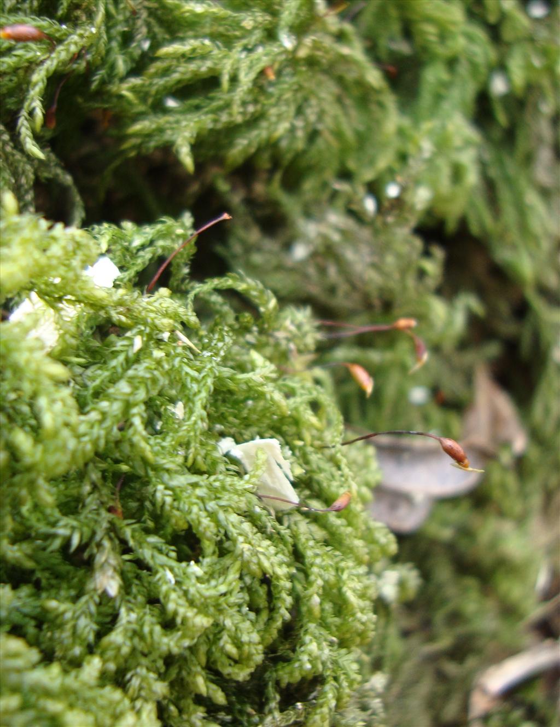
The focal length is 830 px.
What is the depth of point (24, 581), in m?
0.055
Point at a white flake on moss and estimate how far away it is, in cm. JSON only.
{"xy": [272, 470], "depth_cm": 6.1}
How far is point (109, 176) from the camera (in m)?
0.076
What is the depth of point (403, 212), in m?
0.087
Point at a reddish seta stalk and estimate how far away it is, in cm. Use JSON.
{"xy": [442, 440], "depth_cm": 6.7}
